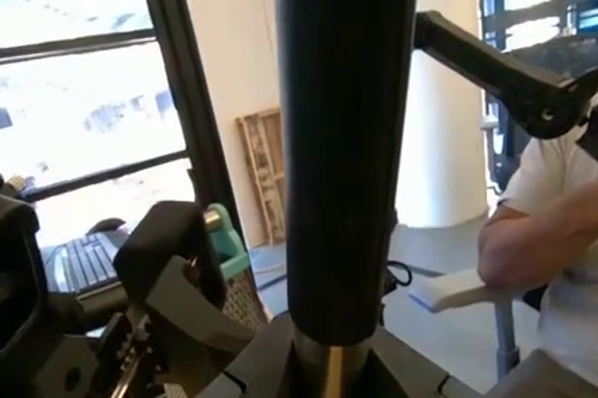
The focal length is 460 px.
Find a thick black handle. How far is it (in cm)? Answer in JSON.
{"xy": [344, 37], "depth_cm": 5.3}
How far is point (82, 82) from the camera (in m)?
3.174
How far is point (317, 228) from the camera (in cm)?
6.6
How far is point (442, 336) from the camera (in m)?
2.039
